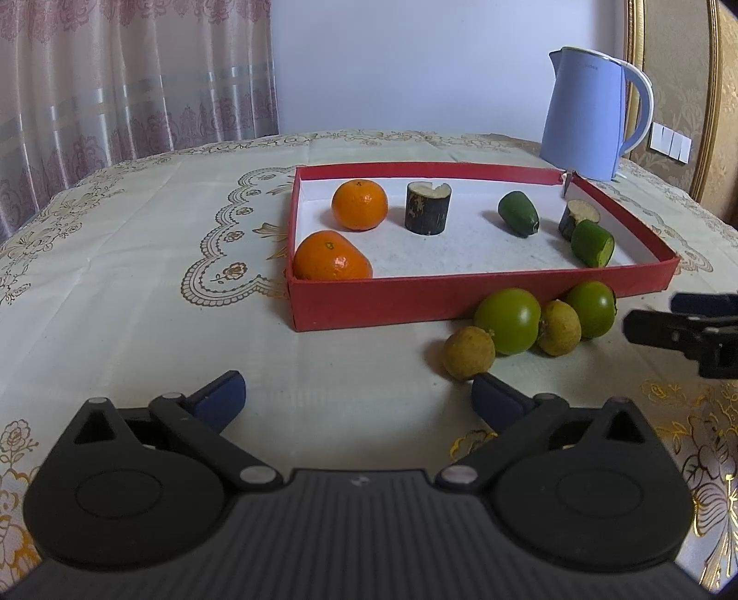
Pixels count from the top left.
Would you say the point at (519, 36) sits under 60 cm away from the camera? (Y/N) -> N.
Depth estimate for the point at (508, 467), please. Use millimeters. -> Depth: 63 mm.
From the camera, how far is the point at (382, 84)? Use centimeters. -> The depth is 103.0 cm.
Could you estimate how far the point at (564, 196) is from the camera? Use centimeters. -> Looks like 34.9 cm.
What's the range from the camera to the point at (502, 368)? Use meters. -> The depth is 0.161 m.
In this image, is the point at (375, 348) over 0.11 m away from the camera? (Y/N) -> Y.
